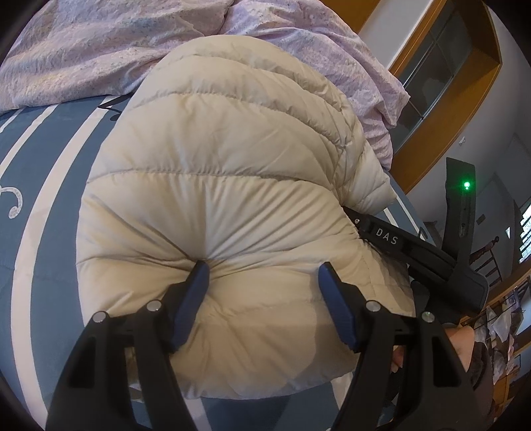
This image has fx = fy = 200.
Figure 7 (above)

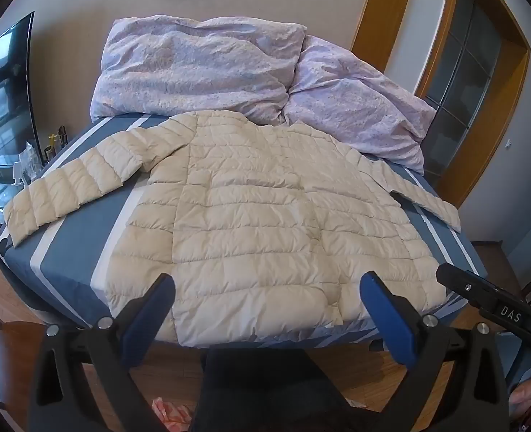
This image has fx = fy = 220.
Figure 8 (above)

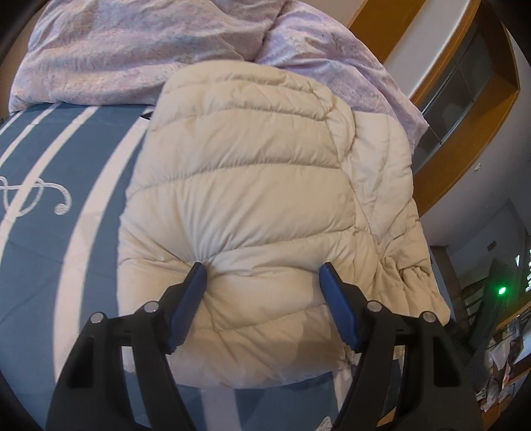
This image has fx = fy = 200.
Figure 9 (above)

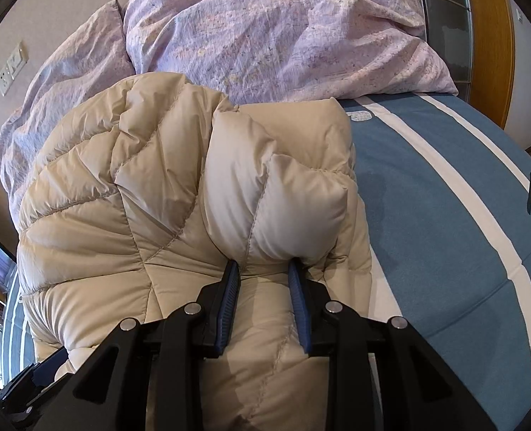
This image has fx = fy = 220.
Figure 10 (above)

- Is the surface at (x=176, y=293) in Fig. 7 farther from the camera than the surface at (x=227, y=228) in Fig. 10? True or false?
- false
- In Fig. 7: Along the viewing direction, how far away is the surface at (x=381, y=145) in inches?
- 19.3 inches
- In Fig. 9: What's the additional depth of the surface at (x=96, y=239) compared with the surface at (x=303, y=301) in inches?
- 1.5 inches
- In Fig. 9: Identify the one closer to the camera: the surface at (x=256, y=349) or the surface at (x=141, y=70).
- the surface at (x=256, y=349)
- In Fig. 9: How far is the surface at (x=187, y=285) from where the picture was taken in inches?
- 3.5 inches
